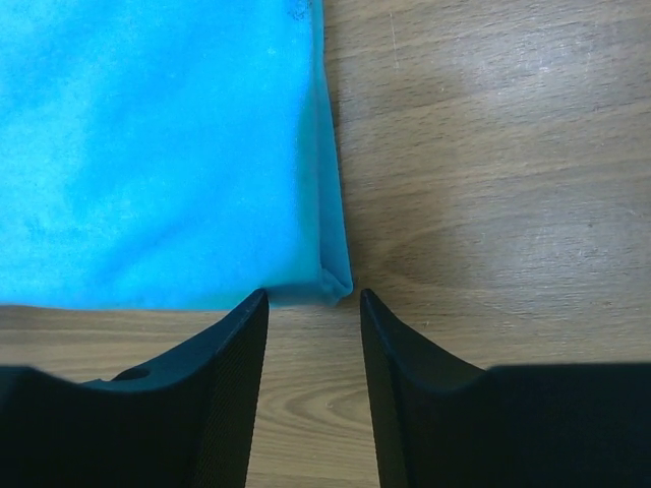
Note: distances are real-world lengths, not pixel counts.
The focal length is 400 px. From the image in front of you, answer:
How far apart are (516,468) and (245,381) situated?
0.085m

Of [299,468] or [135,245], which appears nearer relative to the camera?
[135,245]

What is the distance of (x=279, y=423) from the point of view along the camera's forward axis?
19.4cm

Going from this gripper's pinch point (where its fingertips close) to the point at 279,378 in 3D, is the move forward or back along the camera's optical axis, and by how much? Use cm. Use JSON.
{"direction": "forward", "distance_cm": 3.6}

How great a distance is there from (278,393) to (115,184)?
11.6 cm

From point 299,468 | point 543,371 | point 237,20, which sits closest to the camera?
point 543,371

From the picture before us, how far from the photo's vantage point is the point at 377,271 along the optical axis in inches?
6.22

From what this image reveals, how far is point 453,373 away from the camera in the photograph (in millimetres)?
73

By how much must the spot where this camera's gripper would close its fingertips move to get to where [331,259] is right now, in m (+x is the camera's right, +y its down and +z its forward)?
(0.007, -0.014, 0.003)

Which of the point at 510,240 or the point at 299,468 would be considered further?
the point at 299,468

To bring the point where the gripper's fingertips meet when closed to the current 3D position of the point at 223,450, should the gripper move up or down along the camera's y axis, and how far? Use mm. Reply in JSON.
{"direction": "down", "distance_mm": 25}

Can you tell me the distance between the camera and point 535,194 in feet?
0.448

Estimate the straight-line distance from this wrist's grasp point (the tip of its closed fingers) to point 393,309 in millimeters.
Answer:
35

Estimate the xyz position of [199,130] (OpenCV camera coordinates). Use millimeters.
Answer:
(-46, -41, 142)

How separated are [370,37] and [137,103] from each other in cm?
8.5

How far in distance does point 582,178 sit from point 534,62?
4.1cm

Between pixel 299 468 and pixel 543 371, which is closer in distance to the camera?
pixel 543 371

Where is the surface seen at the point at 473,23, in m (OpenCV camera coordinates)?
(0.046, -0.070, 0.125)

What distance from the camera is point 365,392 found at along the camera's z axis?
0.177 metres

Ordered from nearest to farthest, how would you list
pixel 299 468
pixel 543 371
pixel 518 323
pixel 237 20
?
pixel 543 371
pixel 237 20
pixel 518 323
pixel 299 468

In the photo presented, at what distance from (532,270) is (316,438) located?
12.5 cm

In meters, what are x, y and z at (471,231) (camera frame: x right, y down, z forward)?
(0.052, -0.005, 0.145)

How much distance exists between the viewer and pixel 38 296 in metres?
0.173

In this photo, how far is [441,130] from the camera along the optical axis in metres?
0.137

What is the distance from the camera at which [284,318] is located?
0.573ft

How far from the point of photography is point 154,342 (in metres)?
0.195
